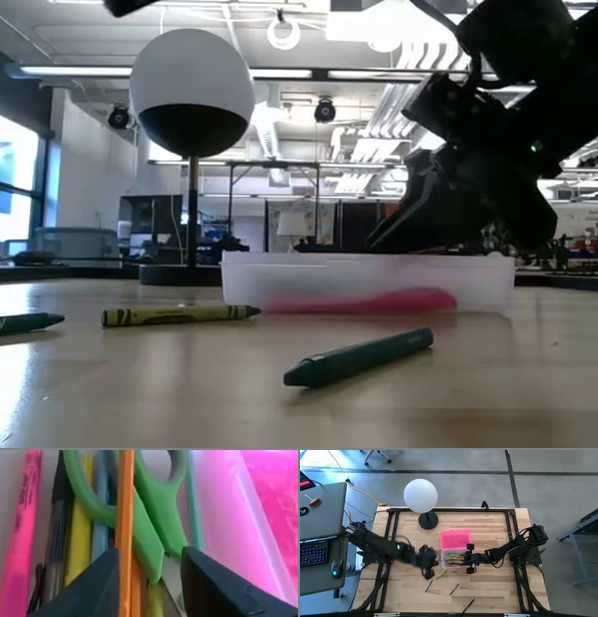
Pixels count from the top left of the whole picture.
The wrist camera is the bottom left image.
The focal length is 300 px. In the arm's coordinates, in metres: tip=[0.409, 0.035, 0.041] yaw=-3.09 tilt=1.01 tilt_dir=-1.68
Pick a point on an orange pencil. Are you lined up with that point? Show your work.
Orange pencil: pixel (122, 526)
Going straight down, the gripper lands at: (131, 582)
Gap right in the picture ≈ -0.008 m
Gap up in the picture ≈ 0.018 m
Picture right, in the arm's axes = (cos(yaw), sin(yaw)) = (cos(-3.09), sin(-3.09)) = (-0.999, -0.052)
Picture up, in the arm's axes = (-sin(yaw), cos(yaw)) = (0.052, -0.999)
Move = gap right × picture right + gap up × picture up = -0.008 × (-0.999, -0.052) + 0.018 × (0.052, -0.999) = (0.009, -0.018) m
Target = tip + move = (0.409, 0.035) + (0.009, -0.018) = (0.418, 0.017) m
Distance to move = √(0.009² + (-0.018)²) = 0.02012 m
Lined up (within 0.02 m)? 0.02012 ≥ 0.02, so no
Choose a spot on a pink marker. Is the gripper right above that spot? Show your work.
Pink marker: pixel (19, 534)
Going straight down, the gripper lands at: (131, 582)
Gap right in the picture ≈ -0.051 m
Gap up in the picture ≈ 0.021 m
Picture right, in the arm's axes = (cos(yaw), sin(yaw)) = (cos(-3.09), sin(-3.09)) = (-0.999, -0.052)
Picture up, in the arm's axes = (-sin(yaw), cos(yaw)) = (0.052, -0.999)
Move = gap right × picture right + gap up × picture up = -0.051 × (-0.999, -0.052) + 0.021 × (0.052, -0.999) = (0.052, -0.018) m
Target = tip + move = (0.409, 0.035) + (0.052, -0.018) = (0.461, 0.017) m
Distance to move = √(0.052² + (-0.018)²) = 0.055 m
Lined up (within 0.02 m)? 0.055 ≥ 0.02, so no
